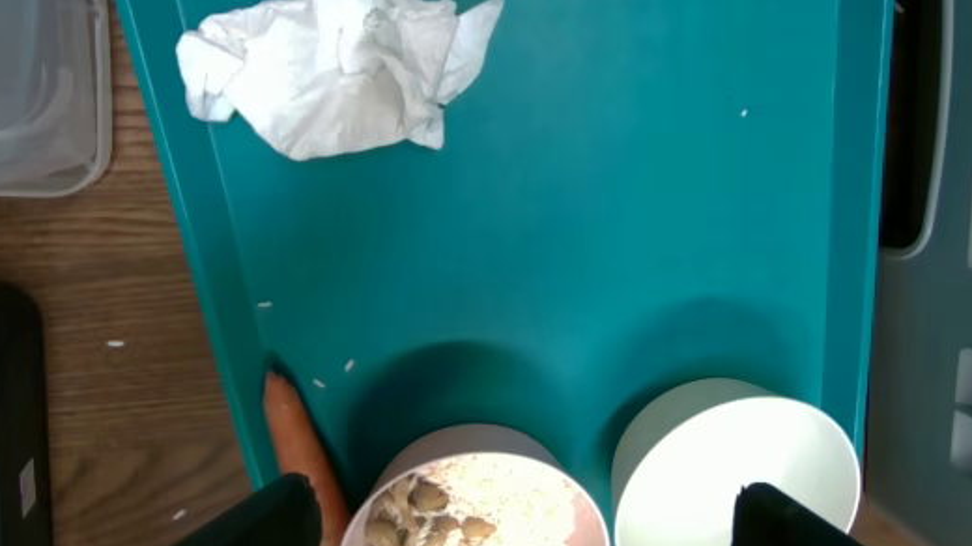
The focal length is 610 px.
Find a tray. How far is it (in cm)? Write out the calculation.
Location: (509, 279)
Edges: (184, 236), (875, 236)
Apparent size = 875 - 184 = 691 px
Physical size ≈ 30.5 cm
Depth = focal length × physical size / apparent size = 610 × 30.5 / 691 = 26.9 cm
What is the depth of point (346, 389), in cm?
28.1
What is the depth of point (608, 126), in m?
0.26
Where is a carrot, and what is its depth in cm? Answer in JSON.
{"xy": [292, 431], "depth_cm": 26.9}
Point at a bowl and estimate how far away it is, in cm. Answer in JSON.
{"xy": [720, 436], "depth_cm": 29.5}
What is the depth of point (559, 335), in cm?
28.8
